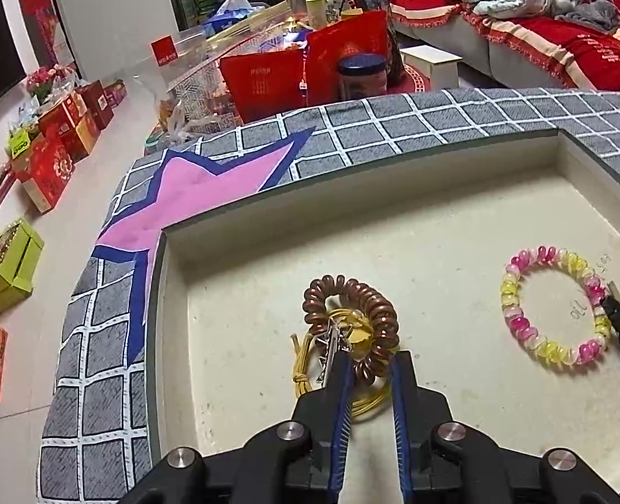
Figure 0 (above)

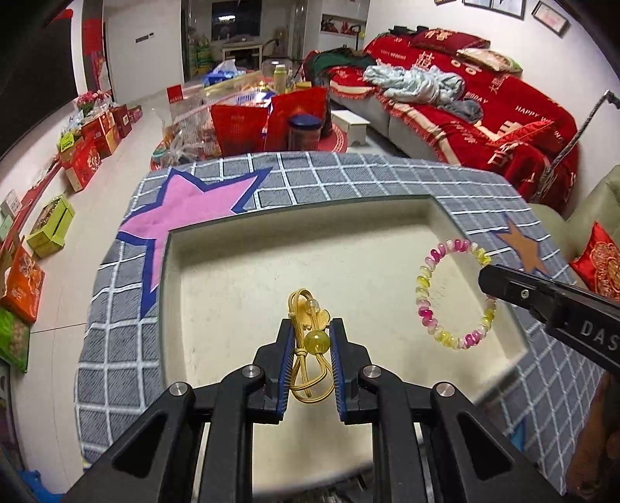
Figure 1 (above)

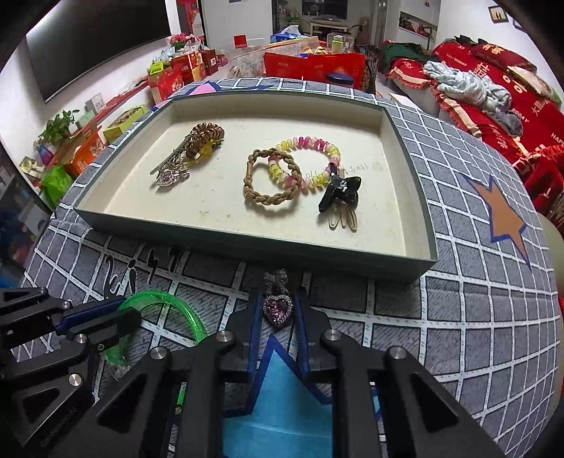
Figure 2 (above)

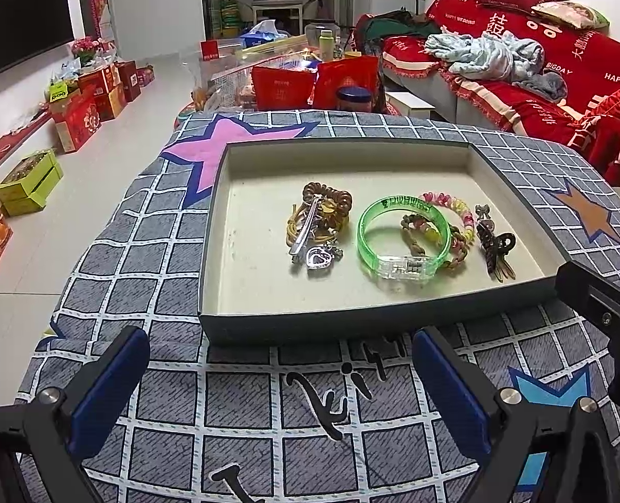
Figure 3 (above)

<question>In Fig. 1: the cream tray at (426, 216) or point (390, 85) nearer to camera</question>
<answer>The closer one is the cream tray at (426, 216).</answer>
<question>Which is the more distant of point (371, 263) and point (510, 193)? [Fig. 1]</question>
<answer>The farther one is point (510, 193).</answer>
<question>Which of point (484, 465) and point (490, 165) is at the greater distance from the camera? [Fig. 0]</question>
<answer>Point (490, 165), I'd say.</answer>
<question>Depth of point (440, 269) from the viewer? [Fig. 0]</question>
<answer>It's roughly 18.2 cm from the lens.</answer>
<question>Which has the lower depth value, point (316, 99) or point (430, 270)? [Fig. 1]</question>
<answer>That's point (430, 270).</answer>
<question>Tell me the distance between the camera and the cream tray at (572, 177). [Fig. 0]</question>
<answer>That's 20.7 cm.</answer>
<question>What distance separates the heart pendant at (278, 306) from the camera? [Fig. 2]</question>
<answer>I'd estimate 12.3 cm.</answer>
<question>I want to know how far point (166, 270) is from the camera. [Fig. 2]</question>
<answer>Roughly 13.9 cm from the viewpoint.</answer>
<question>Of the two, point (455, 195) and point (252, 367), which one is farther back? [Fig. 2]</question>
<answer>Point (455, 195), it's more distant.</answer>
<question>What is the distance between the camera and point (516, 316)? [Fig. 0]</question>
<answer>14.6 cm.</answer>
